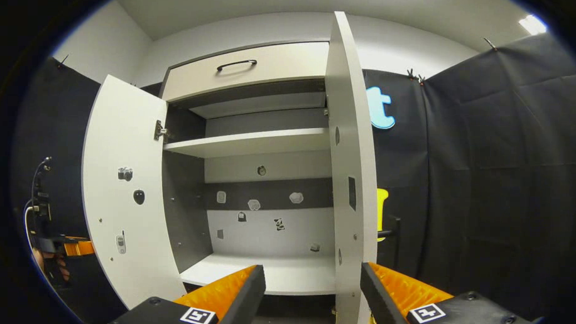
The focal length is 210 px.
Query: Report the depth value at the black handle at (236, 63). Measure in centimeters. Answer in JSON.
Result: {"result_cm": 45.5}
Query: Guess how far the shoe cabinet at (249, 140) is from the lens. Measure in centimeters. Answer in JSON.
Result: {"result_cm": 46.2}
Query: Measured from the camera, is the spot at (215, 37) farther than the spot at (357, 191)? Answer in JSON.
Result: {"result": true}
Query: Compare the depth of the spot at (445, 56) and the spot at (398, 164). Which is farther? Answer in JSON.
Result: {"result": "spot at (445, 56)"}
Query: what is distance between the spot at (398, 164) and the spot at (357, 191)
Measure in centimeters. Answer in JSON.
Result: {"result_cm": 87.4}
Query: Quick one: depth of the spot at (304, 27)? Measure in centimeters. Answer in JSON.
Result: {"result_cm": 125.4}
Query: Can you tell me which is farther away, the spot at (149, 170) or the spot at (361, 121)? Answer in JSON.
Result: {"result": "spot at (149, 170)"}
